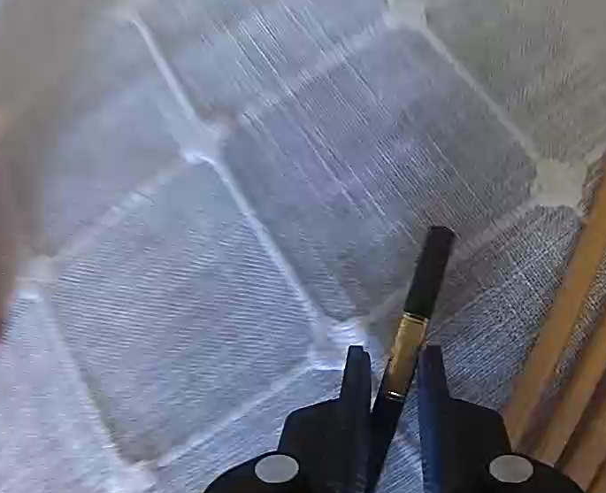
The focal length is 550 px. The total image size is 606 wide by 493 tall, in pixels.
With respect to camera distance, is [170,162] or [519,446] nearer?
[519,446]

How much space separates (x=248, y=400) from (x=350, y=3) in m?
0.126

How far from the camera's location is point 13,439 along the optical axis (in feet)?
0.521

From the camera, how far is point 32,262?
0.171m

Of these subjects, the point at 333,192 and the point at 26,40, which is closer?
the point at 333,192

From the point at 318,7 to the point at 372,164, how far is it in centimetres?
5.9

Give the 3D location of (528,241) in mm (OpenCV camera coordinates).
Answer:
(59, -1, 136)

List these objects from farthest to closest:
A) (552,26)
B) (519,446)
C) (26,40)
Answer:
(26,40) → (552,26) → (519,446)

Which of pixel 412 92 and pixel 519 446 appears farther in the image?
pixel 412 92

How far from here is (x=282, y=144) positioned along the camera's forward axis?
6.25 inches

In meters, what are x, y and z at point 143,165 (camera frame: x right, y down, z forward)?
(-0.051, -0.025, 0.168)

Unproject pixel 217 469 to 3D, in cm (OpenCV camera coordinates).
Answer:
(-2.6, 6.1, 14.2)

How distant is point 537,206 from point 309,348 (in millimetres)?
72

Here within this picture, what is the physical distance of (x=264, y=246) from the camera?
153 mm

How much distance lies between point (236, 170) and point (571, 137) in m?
0.098

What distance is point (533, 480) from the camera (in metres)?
0.070

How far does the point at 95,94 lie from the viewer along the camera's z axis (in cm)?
18.0

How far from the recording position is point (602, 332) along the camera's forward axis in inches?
4.79

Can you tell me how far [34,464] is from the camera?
0.155 m

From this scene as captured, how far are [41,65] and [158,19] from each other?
0.177 feet

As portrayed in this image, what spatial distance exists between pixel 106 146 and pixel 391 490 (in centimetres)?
13.7

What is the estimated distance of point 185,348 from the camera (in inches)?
5.97

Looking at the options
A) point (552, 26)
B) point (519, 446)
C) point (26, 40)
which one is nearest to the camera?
point (519, 446)
